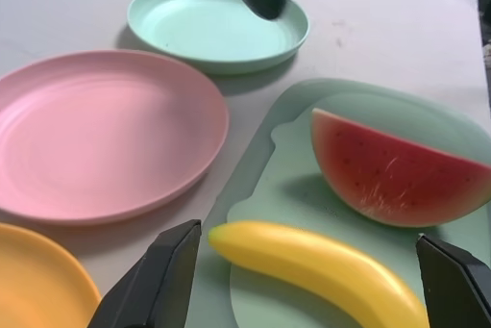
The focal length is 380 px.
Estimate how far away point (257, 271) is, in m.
0.250
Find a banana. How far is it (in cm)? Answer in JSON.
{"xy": [331, 269], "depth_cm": 23.5}
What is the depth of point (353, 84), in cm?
40.9
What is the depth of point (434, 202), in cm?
26.6
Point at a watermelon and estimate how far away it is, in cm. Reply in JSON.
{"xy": [403, 183], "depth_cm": 27.0}
